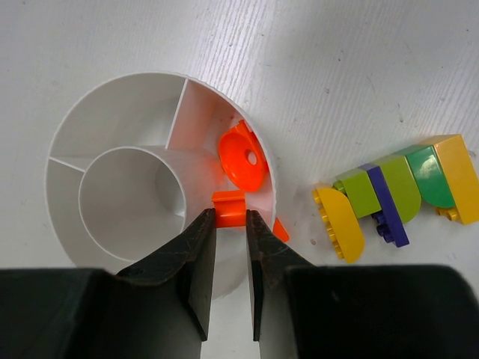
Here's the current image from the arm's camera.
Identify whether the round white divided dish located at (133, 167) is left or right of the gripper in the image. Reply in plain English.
That's left.
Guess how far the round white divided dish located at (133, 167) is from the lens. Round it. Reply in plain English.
The depth is 7 inches.
